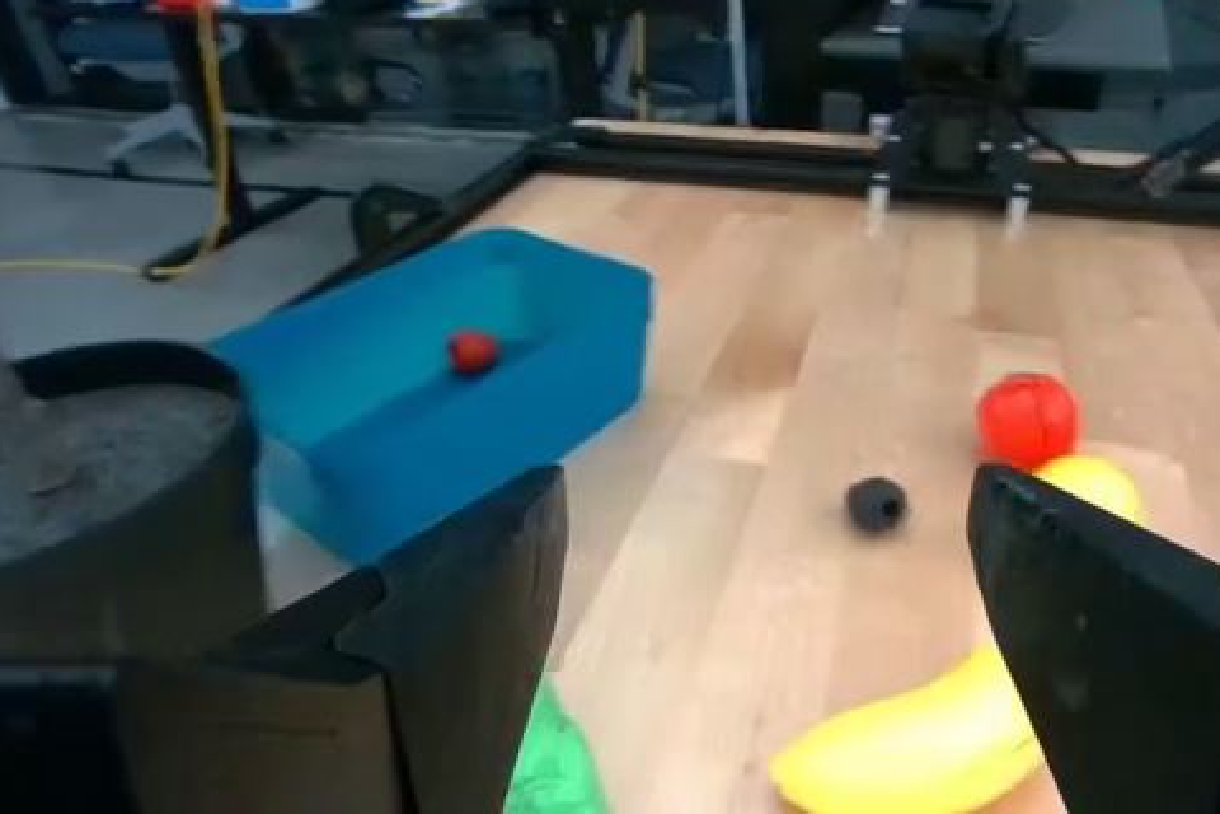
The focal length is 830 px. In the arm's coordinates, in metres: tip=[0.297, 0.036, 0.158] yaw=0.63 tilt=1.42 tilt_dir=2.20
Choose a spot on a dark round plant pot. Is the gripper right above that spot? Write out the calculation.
Dark round plant pot: pixel (141, 586)
Spot straight below the gripper: below the image
Error right in the image: about -0.167 m
Error up in the image: about 0.086 m
Image right, in the arm's axes = (cos(yaw), sin(yaw)) = (cos(0.63), sin(0.63)) = (0.808, 0.589)
Image up, in the arm's axes = (-sin(yaw), cos(yaw)) = (-0.589, 0.808)
Move = error right * image right + error up * image up = -0.167 * (0.808, 0.589) + 0.086 * (-0.589, 0.808) = (-0.186, -0.029) m
Target = tip + move = (0.297, 0.036) + (-0.186, -0.029) = (0.111, 0.007) m
Distance to move = sqrt((-0.186)^2 + (-0.029)^2) = 0.188 m
Lined up (within 0.02 m)? 0.188 >= 0.02, so no
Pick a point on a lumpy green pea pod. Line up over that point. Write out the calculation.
Lumpy green pea pod: pixel (552, 777)
Spot straight below the gripper: below the image
Error right in the image: about -0.049 m
Error up in the image: about 0.058 m
Image right, in the arm's axes = (cos(yaw), sin(yaw)) = (cos(0.63), sin(0.63)) = (0.808, 0.589)
Image up, in the arm's axes = (-sin(yaw), cos(yaw)) = (-0.589, 0.808)
Move = error right * image right + error up * image up = -0.049 * (0.808, 0.589) + 0.058 * (-0.589, 0.808) = (-0.074, 0.018) m
Target = tip + move = (0.297, 0.036) + (-0.074, 0.018) = (0.223, 0.054) m
Distance to move = sqrt((-0.074)^2 + 0.018^2) = 0.076 m
Lined up already (within 0.02 m)? 0.076 >= 0.02, so no
